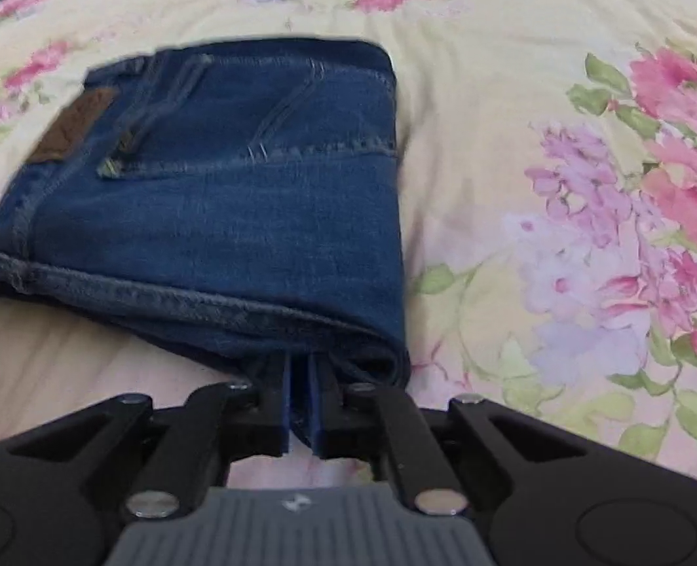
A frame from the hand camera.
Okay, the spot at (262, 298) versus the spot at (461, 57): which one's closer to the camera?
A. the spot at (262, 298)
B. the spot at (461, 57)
A
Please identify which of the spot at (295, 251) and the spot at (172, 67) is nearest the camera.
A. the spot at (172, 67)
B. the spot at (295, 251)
B
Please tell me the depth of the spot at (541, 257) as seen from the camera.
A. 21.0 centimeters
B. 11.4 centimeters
A
